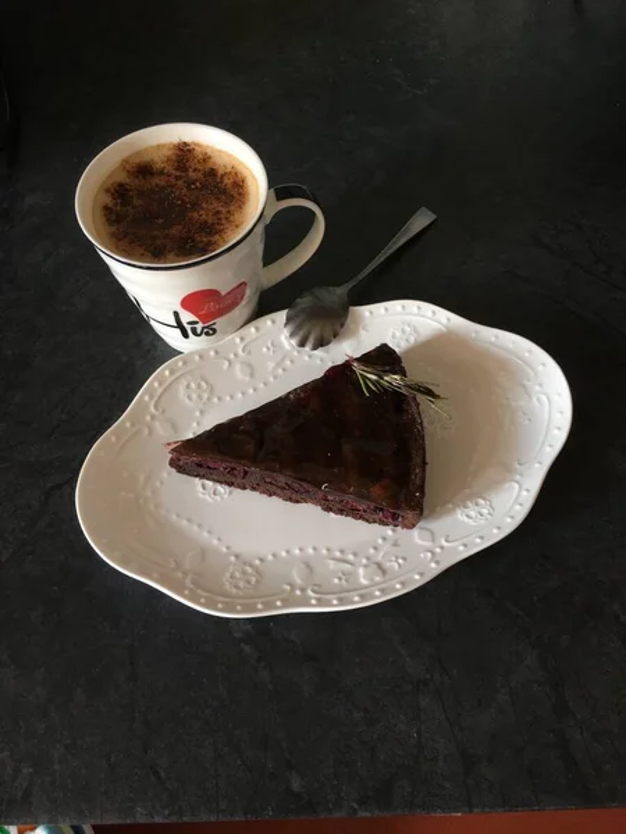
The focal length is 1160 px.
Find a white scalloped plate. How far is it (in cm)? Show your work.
Position in the image: (310, 540)
Edges: (85, 527), (569, 406)
Size in pixels = sqrt((569 - 85)^2 + (527 - 406)^2) = 499 px
Actual size ≈ 23.1 cm
Depth = focal length * actual size / size in pixels = 1160 * 23.1 / 499 = 53.7 cm
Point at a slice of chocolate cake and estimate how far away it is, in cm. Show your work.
Position in the image: (324, 448)
Edges: (169, 448), (422, 448)
Size in pixels = 422 - 169 = 253 px
Actual size ≈ 11.7 cm
Depth = focal length * actual size / size in pixels = 1160 * 11.7 / 253 = 53.6 cm
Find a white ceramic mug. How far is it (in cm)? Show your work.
Position in the image: (207, 277)
Edges: (118, 141), (252, 313)
Size in pixels = sqrt((252 - 118)^2 + (313 - 141)^2) = 218 px
Actual size ≈ 10.1 cm
Depth = focal length * actual size / size in pixels = 1160 * 10.1 / 218 = 53.7 cm
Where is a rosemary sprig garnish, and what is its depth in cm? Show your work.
Position in the image: (392, 384)
Edges: (348, 360), (448, 414)
Size in pixels = sqrt((448 - 348)^2 + (414 - 360)^2) = 114 px
Actual size ≈ 5.3 cm
Depth = focal length * actual size / size in pixels = 1160 * 5.3 / 114 = 53.9 cm
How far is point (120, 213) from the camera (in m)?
0.540
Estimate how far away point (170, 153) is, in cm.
55.2
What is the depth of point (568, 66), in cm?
68.2
